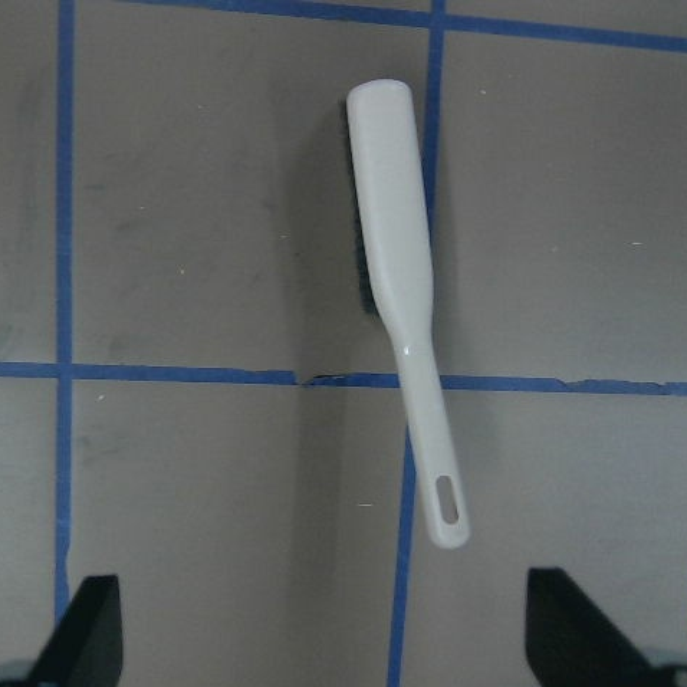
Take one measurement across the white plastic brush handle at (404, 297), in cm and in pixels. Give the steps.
Actual size ≈ 27.4 cm
Opposite edges: (376, 81), (437, 545)
Size in the image = √((437 - 376)² + (545 - 81)²) = 468 px
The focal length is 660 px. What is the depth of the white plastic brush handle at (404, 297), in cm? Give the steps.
Depth = focal length · actual size / size in the image = 660 · 27.4 / 468 = 38.6 cm
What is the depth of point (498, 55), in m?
0.441
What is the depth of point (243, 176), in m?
0.435
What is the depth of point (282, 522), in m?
0.467
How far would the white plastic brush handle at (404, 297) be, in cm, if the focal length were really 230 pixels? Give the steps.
Depth = focal length · actual size / size in the image = 230 · 27.4 / 468 = 13.5 cm
